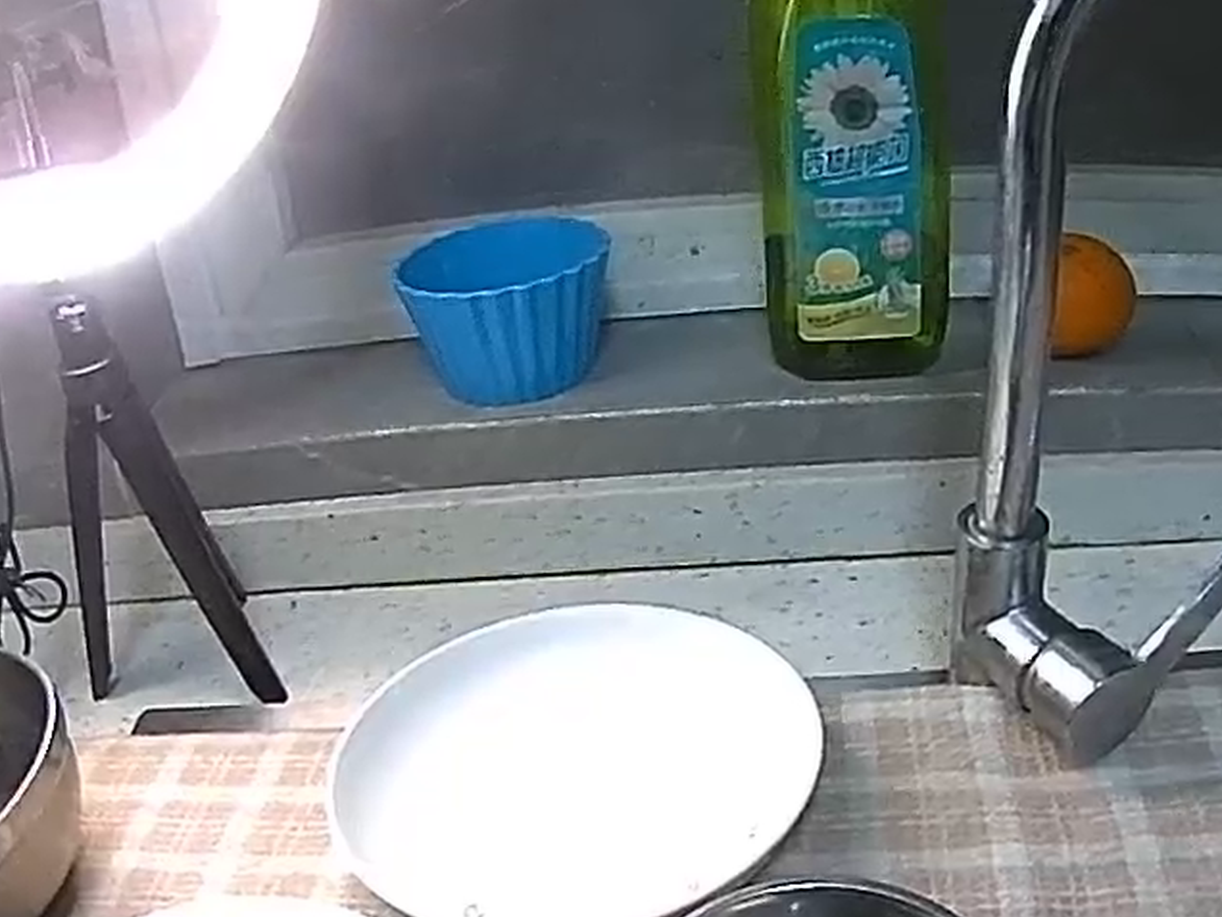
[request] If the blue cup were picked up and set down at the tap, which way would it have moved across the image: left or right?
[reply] right
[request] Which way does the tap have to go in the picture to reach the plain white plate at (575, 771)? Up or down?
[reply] down
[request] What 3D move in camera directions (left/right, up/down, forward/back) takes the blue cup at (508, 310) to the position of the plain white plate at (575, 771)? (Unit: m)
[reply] right by 0.047 / down by 0.205 / back by 0.092
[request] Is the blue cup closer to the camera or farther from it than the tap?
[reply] farther
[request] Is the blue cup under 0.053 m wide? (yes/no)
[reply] No.
